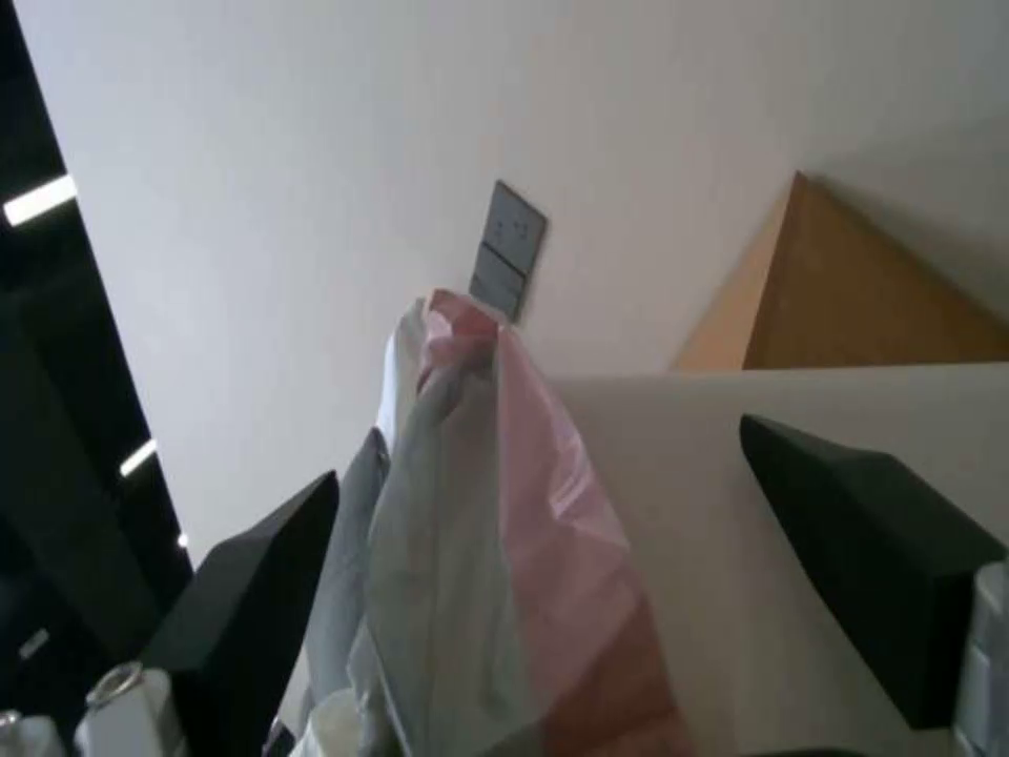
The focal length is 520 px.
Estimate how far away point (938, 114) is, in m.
0.464
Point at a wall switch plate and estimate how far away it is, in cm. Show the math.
Pixel: (516, 227)
Edge pixels: (494, 251), (531, 205)
Apparent span = sqrt((531 - 494)^2 + (251 - 205)^2) = 59 px
True span: about 8.9 cm
Distance = focal length * true span / apparent span = 520 * 8.9 / 59 = 78.4 cm
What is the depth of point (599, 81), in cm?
61.2
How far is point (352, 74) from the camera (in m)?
0.801
